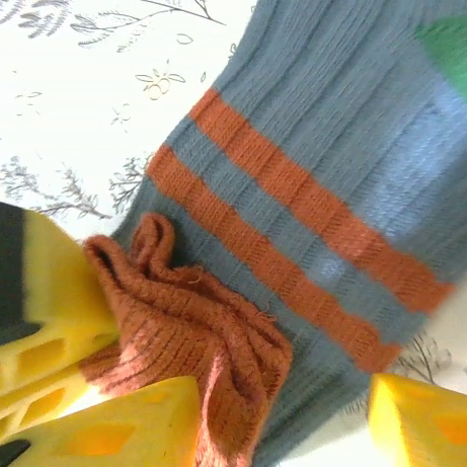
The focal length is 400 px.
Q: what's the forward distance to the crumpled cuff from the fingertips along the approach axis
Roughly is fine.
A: 1cm
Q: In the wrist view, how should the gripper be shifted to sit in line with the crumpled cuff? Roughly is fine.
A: left 2cm and up 1cm
